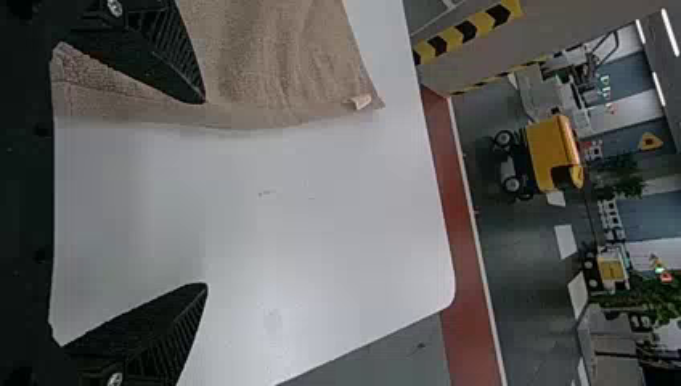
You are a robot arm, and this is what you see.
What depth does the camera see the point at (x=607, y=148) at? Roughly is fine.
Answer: Approx. 1164 centimetres.
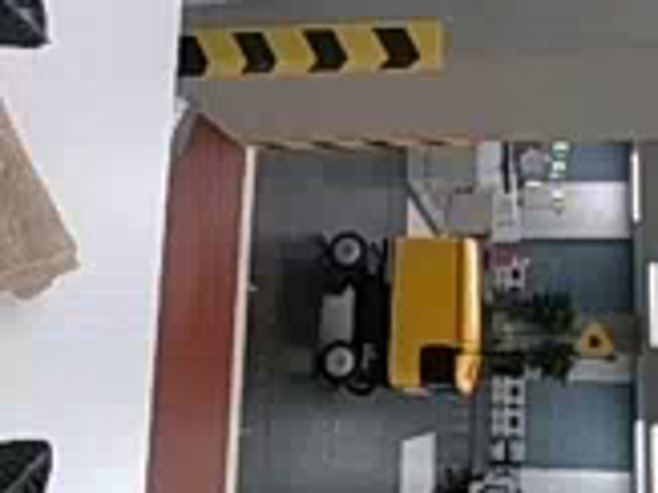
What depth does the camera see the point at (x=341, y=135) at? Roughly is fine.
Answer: Approx. 290 centimetres.
